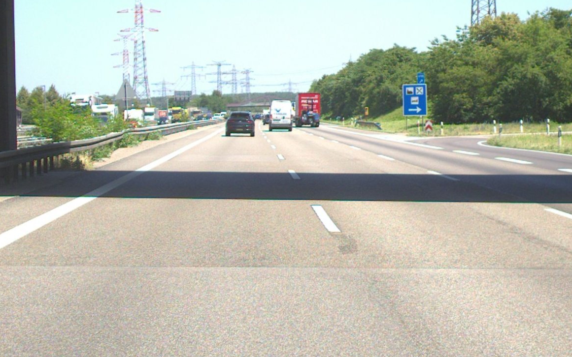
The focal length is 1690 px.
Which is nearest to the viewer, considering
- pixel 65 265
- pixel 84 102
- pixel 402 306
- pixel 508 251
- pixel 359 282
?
pixel 402 306

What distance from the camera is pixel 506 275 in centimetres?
1642

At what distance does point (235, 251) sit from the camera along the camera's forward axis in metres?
18.7

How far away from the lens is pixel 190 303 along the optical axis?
1360 centimetres

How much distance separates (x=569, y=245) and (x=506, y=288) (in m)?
5.55

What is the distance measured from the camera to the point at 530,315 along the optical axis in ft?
42.6

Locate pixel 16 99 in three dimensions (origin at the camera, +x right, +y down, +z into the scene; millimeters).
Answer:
(-6178, -1809, 38699)

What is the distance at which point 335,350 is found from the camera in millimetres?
10922

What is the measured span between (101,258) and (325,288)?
3.73 metres

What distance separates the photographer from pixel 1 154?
1281 inches

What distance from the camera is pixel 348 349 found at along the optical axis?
10.9 meters

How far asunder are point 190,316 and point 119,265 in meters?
4.40

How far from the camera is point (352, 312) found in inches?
516

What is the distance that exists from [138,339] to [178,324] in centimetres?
91

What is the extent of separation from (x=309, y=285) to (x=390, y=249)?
15.7ft

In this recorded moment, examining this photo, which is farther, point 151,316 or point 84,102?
point 84,102

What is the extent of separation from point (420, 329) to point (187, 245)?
764cm

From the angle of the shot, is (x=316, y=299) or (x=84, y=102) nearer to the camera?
(x=316, y=299)

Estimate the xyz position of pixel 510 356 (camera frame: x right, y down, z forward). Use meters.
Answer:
(1.45, 1.15, 10.94)

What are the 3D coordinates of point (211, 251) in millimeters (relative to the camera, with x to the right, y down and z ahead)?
(-822, 796, 18691)

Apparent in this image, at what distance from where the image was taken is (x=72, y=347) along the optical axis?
11.0 meters

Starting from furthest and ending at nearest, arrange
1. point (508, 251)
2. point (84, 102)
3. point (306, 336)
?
1. point (84, 102)
2. point (508, 251)
3. point (306, 336)
